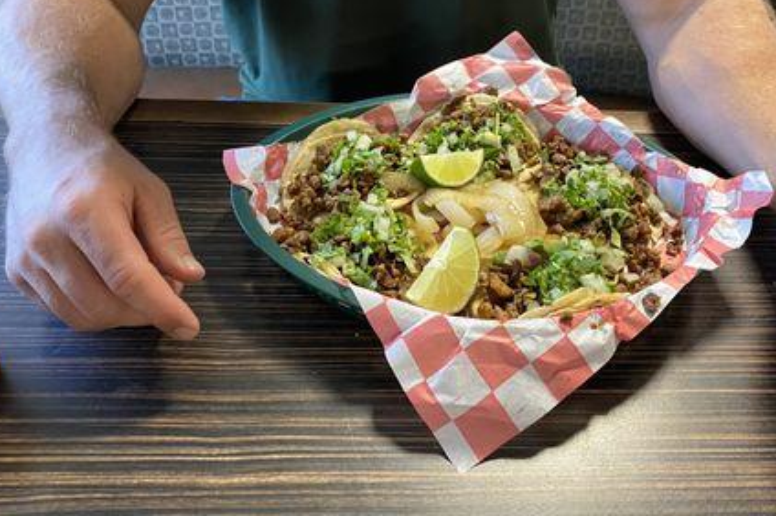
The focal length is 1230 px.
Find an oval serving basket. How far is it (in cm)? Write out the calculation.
Pixel: (280, 253)
Opposite edges: (262, 249), (646, 139)
Span in pixels = sqrt((646 - 262)^2 + (249 - 139)^2) = 399 px
Physical span ≈ 26.4 cm
Distance = focal length * physical span / span in pixels = 1230 * 26.4 / 399 = 81.4 cm
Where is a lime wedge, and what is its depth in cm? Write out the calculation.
Pixel: (449, 275)
Opposite edges: (427, 308), (471, 233)
Span in pixels = sqrt((471 - 427)^2 + (308 - 233)^2) = 87 px
Physical span ≈ 5.7 cm
Distance = focal length * physical span / span in pixels = 1230 * 5.7 / 87 = 80.6 cm
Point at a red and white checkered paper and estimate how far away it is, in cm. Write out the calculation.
Pixel: (526, 352)
Opposite edges: (399, 374), (646, 149)
Span in pixels = sqrt((646 - 399)^2 + (374 - 149)^2) = 334 px
Physical span ≈ 20.6 cm
Distance = focal length * physical span / span in pixels = 1230 * 20.6 / 334 = 75.9 cm
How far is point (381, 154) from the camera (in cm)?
91.9
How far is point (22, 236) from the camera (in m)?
0.746
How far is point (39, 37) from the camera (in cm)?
93.3
